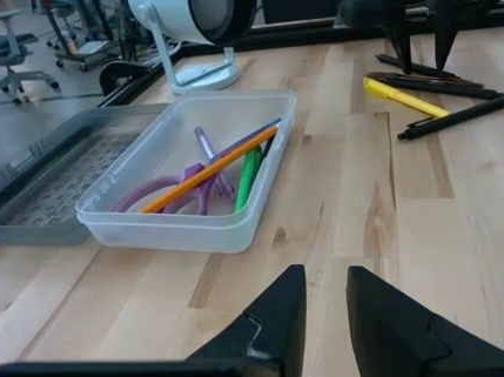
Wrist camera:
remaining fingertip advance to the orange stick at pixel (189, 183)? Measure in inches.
7.6
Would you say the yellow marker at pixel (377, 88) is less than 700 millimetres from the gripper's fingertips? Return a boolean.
True
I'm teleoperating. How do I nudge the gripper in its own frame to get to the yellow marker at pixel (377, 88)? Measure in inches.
3.5 right, 1.7 up, 14.6 forward
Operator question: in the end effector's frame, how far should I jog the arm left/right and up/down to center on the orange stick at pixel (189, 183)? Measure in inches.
3.6 left, 0.9 down
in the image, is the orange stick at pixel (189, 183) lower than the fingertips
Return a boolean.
False
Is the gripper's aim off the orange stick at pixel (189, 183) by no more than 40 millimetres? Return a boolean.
False
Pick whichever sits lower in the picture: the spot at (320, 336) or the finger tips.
The spot at (320, 336)
